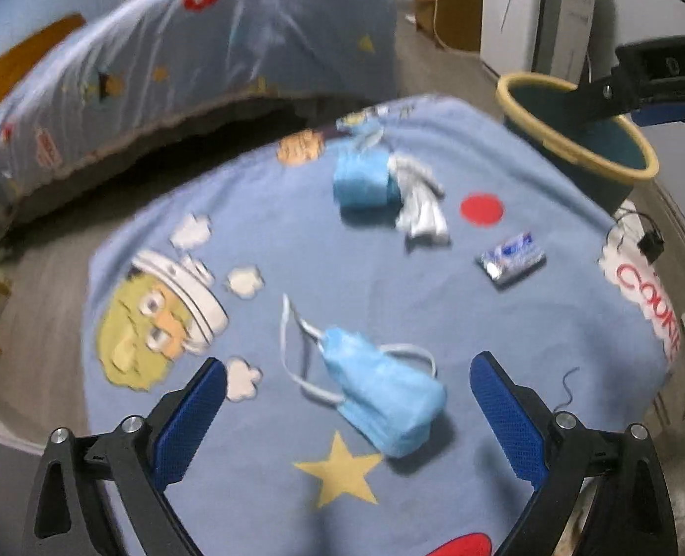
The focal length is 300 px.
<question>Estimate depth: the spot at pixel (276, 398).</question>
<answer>18.4 centimeters</answer>
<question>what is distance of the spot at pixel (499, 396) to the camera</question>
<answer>8.5 centimeters</answer>
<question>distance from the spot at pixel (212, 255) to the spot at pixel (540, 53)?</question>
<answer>98.6 centimeters</answer>
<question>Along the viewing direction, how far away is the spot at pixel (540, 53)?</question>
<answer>55.8 centimeters</answer>
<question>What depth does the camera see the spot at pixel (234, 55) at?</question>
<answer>42.3 centimeters</answer>
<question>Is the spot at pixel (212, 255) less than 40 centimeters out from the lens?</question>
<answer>yes</answer>
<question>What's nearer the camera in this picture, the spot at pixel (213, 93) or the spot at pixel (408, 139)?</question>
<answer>the spot at pixel (408, 139)</answer>
